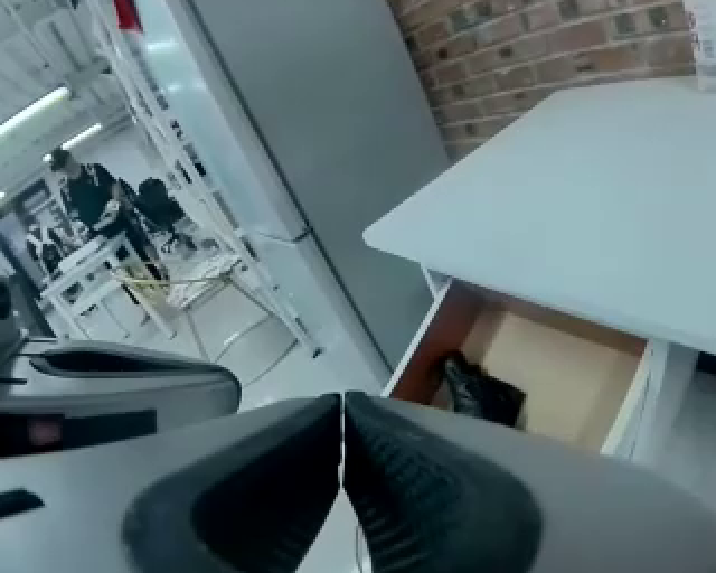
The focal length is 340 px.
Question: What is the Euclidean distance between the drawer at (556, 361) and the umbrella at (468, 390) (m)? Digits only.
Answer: 0.125

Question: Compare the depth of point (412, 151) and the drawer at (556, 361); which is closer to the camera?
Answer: drawer at (556, 361)

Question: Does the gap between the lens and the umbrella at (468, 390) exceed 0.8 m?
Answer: No.

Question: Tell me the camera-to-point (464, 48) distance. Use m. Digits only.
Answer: 0.697

